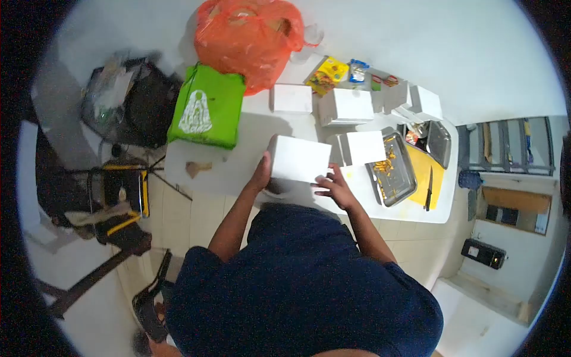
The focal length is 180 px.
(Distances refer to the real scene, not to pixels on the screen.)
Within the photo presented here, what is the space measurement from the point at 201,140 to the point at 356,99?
1.976 ft

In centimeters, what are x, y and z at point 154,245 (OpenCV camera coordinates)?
(-139.8, 66.9, 131.3)

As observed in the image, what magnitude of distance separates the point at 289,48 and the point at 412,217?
1006 mm

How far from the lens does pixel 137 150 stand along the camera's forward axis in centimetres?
96.9

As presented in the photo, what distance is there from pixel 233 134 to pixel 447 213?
57.23 inches

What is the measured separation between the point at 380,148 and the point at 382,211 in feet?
1.04

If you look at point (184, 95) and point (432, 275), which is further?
point (432, 275)

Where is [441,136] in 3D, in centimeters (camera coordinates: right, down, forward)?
(97.8, -27.9, 92.3)

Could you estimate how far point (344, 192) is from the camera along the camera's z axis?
51.5cm

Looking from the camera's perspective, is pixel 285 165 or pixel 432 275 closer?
pixel 285 165

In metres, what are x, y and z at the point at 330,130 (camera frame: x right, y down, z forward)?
(0.150, -0.207, 0.775)

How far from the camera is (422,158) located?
89.3cm

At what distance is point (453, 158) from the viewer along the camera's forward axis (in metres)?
0.96

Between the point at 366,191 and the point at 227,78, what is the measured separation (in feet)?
2.53

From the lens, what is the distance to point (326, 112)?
27.85 inches

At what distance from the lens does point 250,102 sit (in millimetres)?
747

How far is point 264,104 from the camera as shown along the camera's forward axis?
73.1 centimetres

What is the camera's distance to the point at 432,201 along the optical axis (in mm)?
921

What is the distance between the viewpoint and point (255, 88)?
67.6 centimetres

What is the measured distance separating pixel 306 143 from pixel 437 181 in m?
0.99
